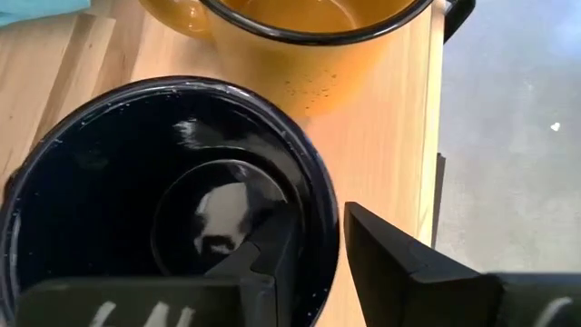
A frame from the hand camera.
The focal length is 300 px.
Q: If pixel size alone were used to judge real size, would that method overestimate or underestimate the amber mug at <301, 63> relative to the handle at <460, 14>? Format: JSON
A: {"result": "overestimate"}
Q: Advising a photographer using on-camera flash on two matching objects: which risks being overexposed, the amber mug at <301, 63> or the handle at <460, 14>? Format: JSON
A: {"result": "the amber mug"}
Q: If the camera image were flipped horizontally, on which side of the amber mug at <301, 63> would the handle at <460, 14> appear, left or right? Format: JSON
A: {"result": "left"}
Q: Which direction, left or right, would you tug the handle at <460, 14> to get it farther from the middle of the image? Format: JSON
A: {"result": "right"}
